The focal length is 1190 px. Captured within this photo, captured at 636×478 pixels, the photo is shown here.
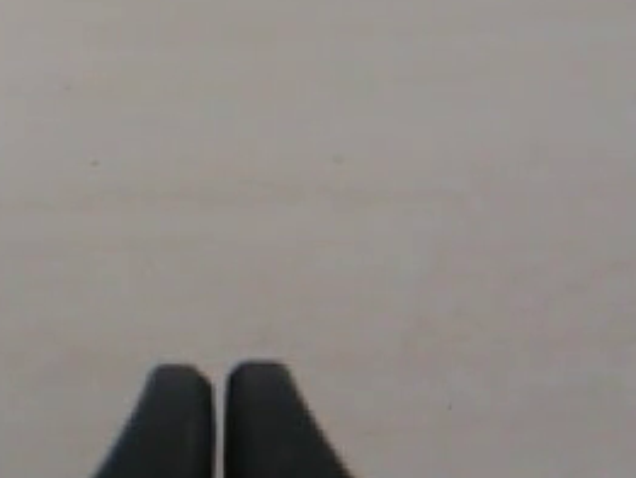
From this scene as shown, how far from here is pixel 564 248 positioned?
0.461 meters

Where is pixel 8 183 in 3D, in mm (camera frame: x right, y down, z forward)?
(-127, -23, 485)

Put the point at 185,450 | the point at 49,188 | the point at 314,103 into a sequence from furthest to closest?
the point at 314,103 → the point at 49,188 → the point at 185,450

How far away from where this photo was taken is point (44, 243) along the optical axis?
45.3 centimetres

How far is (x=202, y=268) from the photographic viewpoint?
44.4cm

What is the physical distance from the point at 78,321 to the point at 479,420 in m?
0.140

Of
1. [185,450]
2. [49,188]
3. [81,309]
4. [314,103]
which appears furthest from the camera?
[314,103]

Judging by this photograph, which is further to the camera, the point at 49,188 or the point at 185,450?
the point at 49,188

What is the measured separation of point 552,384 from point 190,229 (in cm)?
14.8

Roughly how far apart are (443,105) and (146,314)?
0.191 meters

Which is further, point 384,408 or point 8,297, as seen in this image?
point 8,297

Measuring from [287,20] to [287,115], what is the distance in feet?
0.311

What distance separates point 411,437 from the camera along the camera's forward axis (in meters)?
0.380

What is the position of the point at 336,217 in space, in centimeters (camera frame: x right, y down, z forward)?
(0.7, -0.9, 47.3)

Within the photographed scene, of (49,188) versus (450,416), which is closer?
(450,416)

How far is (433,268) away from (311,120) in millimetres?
114

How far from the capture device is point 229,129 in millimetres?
523

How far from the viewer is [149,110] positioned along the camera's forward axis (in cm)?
53.4

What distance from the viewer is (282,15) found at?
616 millimetres

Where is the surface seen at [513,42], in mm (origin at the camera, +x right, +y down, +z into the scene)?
(97, -98, 597)

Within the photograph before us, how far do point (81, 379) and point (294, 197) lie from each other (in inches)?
5.05

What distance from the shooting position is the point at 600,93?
559mm

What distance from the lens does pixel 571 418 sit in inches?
15.35
